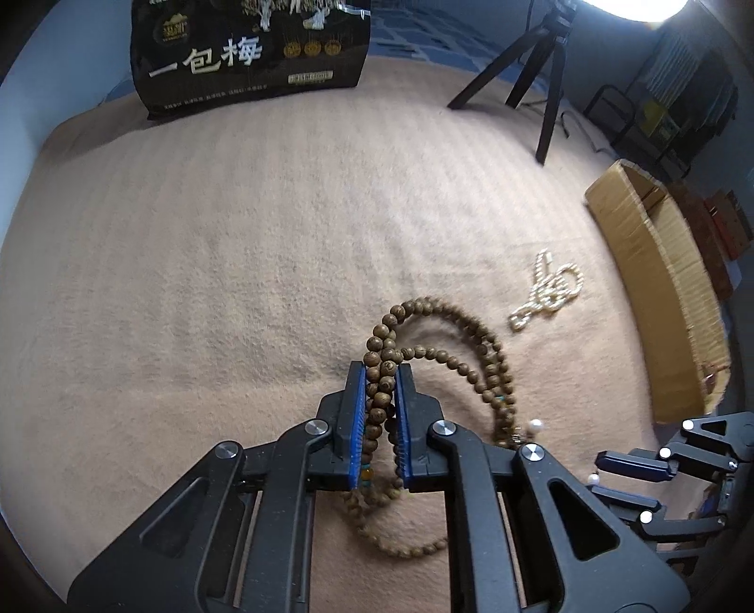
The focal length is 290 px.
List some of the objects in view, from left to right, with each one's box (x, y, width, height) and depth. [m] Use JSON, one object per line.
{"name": "white pearl necklace", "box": [509, 249, 74, 82], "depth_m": 0.184}
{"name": "white pearl bead", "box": [527, 419, 17, 15], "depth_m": 0.139}

